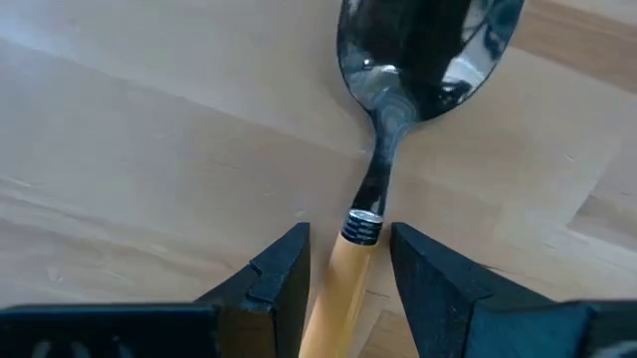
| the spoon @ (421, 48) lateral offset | Right 1.4 cm |
